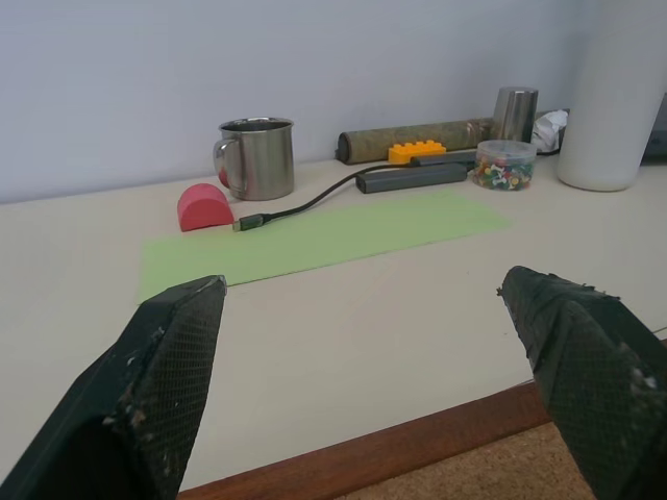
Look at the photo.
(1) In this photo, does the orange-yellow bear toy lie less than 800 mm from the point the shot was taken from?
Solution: The camera can't see the orange-yellow bear toy from here.
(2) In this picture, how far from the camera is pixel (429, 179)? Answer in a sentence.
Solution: Pixel (429, 179) sits 497 mm from the camera.
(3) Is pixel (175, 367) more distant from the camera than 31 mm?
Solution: Yep.
